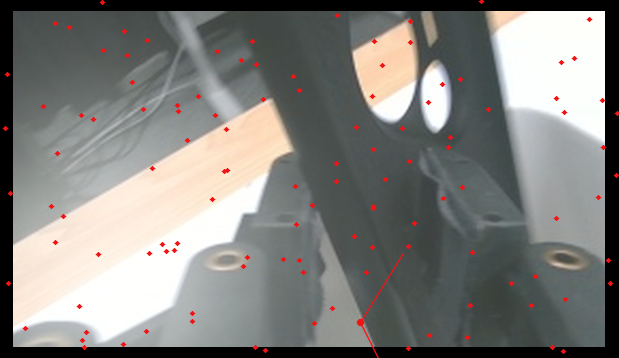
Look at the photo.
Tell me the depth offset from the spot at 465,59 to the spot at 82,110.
Looks like 181.7 centimetres.
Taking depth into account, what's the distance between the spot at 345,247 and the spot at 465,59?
Roughly 6.2 centimetres.
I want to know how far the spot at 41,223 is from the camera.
Close to 136.0 centimetres.
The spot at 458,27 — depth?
Its depth is about 11.9 centimetres.
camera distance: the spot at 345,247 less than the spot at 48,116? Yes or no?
yes
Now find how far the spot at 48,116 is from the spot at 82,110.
About 12.3 centimetres.
